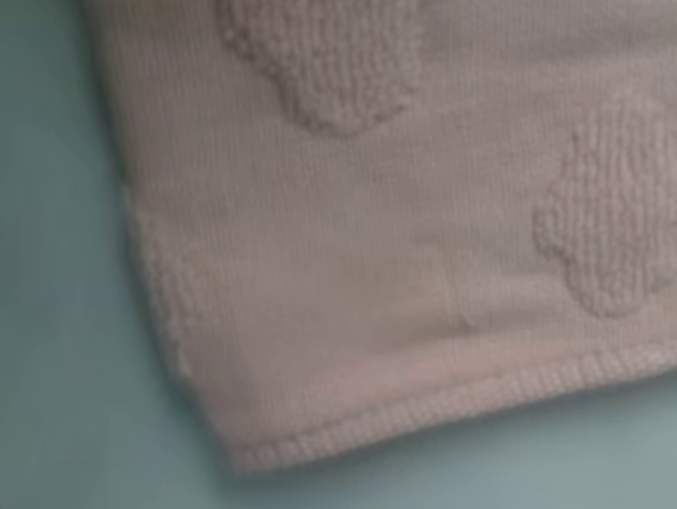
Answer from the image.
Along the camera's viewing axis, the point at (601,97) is 6.2 in out.
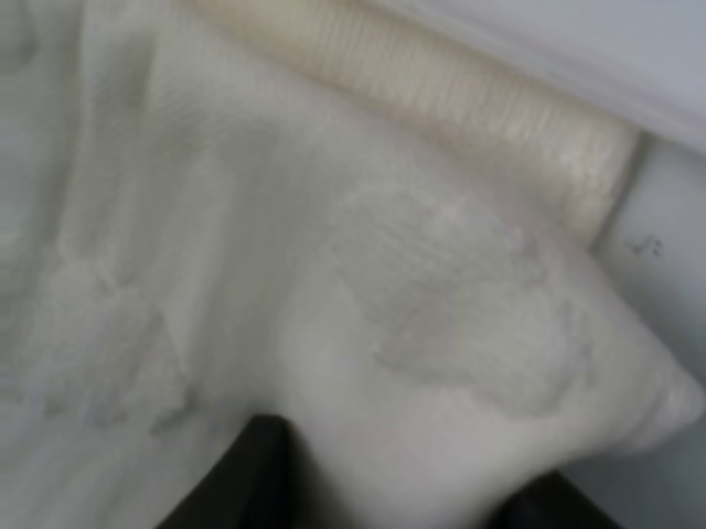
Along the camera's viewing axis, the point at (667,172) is 4.2 in out.
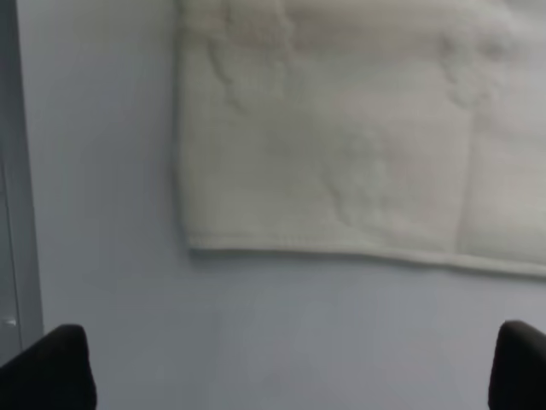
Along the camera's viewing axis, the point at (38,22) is 8.4 in out.
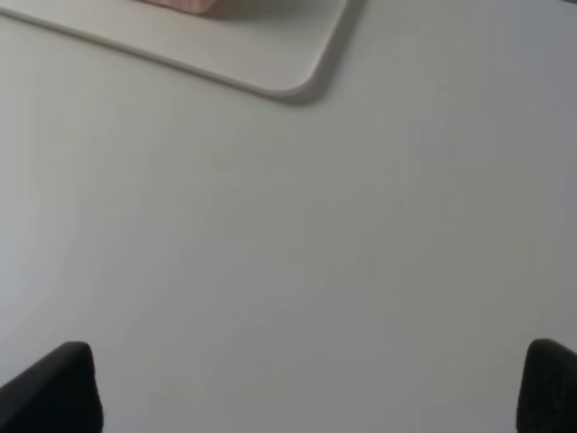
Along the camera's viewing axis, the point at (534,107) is 19.8 in out.
